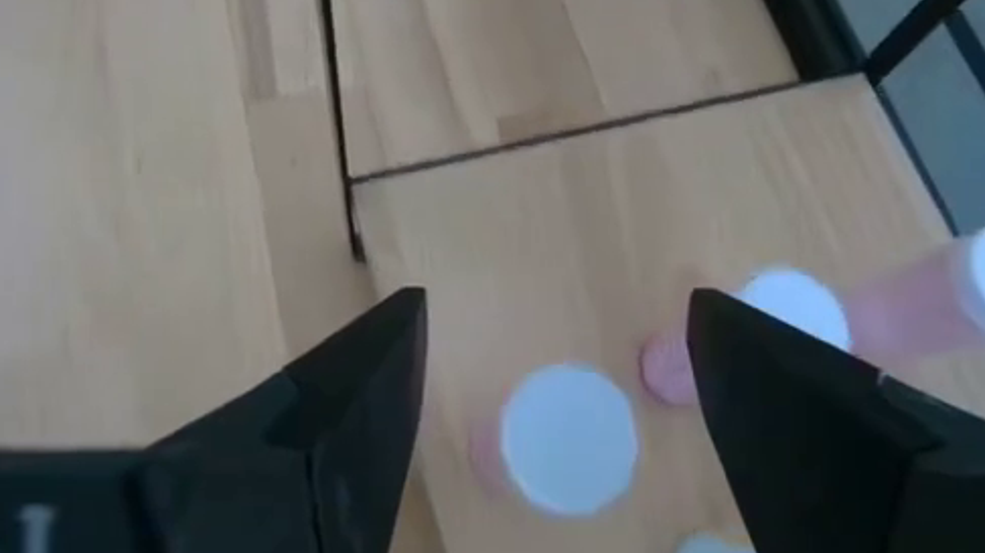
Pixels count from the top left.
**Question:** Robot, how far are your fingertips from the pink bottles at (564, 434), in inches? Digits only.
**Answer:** 1.0

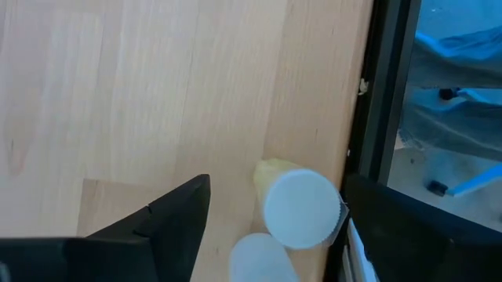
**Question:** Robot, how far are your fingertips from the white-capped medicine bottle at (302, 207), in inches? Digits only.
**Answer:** 1.0

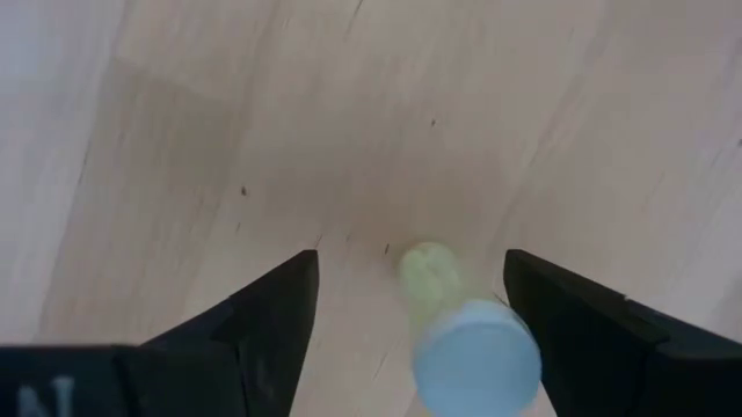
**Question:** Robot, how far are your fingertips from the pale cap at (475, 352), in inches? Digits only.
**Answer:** 1.5

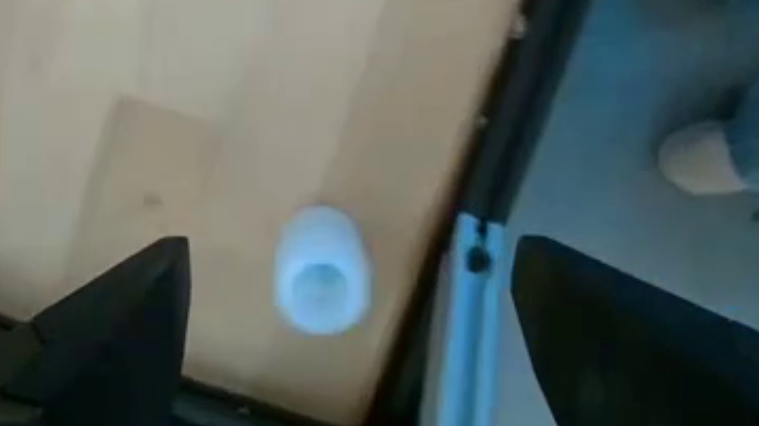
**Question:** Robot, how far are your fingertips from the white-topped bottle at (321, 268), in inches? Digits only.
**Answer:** 4.8

